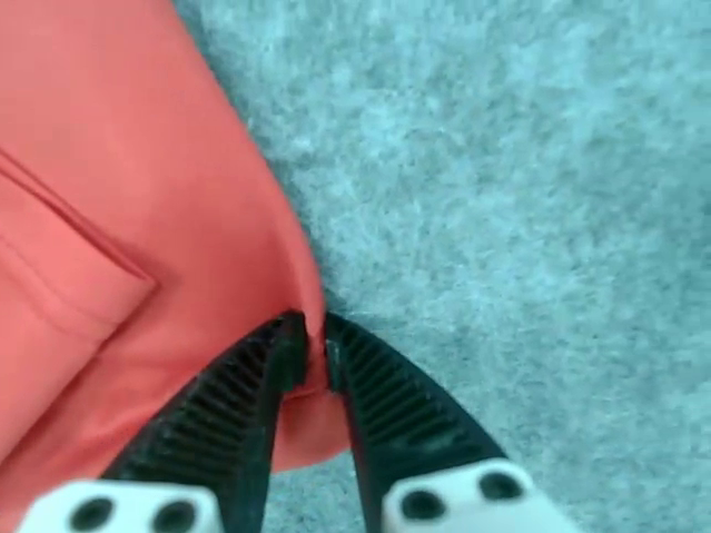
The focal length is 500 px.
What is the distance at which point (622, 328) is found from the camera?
0.407 ft

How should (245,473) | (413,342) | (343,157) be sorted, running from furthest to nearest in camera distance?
1. (413,342)
2. (343,157)
3. (245,473)

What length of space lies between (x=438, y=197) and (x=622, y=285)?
49 mm

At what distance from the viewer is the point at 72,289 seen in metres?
0.122

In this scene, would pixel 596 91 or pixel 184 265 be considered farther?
pixel 184 265

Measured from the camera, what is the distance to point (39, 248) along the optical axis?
12.0 cm

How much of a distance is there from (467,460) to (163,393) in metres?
0.089

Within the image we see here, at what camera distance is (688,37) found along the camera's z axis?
0.309 ft

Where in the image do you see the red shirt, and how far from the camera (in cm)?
(77, 238), 12.0 cm

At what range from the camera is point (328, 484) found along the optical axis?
0.151 meters

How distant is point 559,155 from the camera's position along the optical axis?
10.5 cm

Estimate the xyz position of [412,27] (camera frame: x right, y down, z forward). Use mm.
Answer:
(11, -45, 94)

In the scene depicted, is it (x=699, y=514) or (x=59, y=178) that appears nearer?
(x=59, y=178)

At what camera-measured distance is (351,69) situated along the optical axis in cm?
9.8

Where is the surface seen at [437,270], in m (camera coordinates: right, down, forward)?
(0.019, 0.001, 0.118)

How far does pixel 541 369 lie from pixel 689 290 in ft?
0.126

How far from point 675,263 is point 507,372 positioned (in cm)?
4.6

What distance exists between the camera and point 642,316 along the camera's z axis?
4.82 inches
